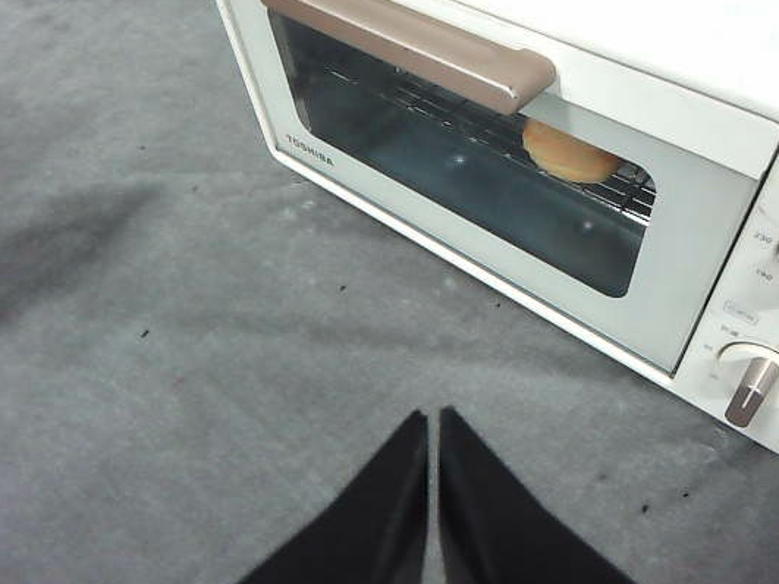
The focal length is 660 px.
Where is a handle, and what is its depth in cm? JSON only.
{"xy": [500, 77], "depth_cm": 23.2}
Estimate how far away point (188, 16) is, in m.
0.609
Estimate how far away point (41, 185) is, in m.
0.487
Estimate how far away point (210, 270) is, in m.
0.430
